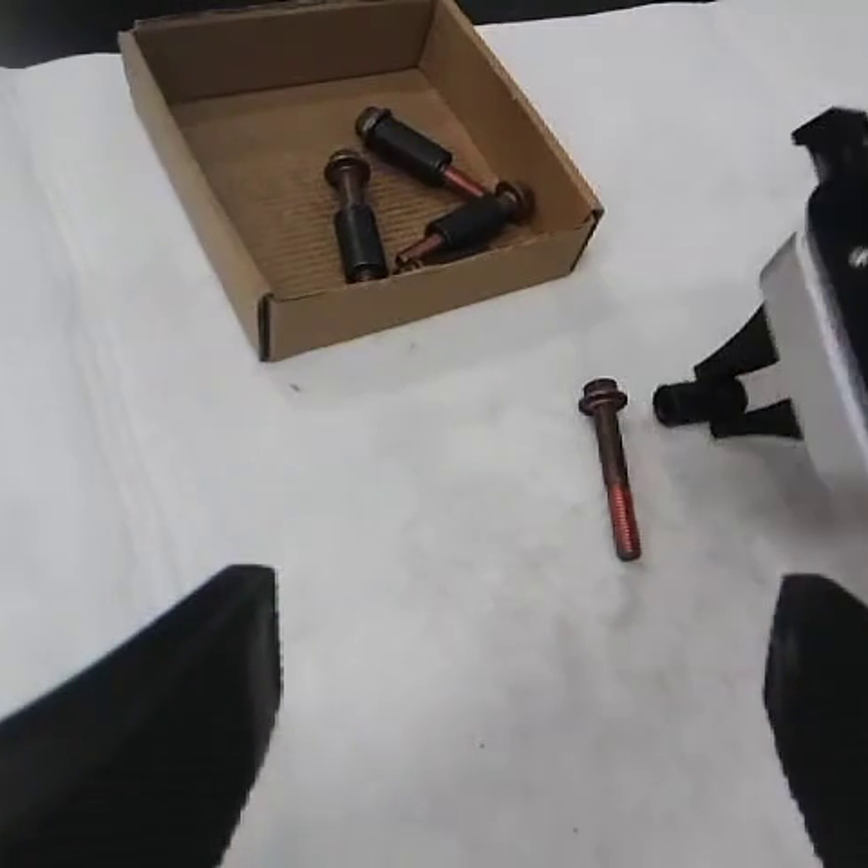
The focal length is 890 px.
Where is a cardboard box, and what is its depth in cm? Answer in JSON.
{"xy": [248, 94], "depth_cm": 42.4}
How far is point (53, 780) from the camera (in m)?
0.069
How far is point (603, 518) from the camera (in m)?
0.343
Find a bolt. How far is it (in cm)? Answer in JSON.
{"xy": [601, 402], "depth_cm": 35.7}
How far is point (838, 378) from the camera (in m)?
0.214
